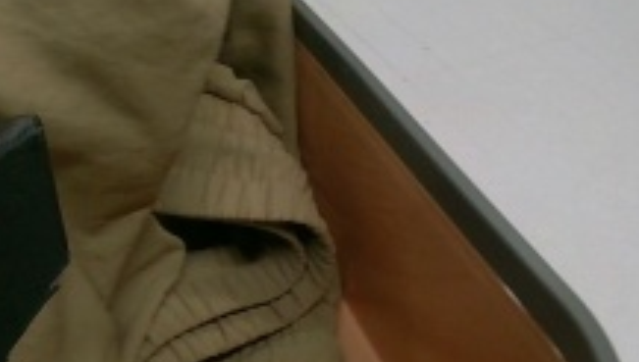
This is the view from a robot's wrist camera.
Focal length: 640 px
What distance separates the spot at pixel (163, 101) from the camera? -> approximately 15.0 cm
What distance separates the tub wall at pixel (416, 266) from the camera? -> approximately 18.1 cm
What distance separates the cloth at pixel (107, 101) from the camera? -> approximately 14.6 cm
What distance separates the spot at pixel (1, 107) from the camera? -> approximately 14.0 cm
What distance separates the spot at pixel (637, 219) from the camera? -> approximately 27.6 cm
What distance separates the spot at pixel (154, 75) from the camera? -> approximately 14.6 cm
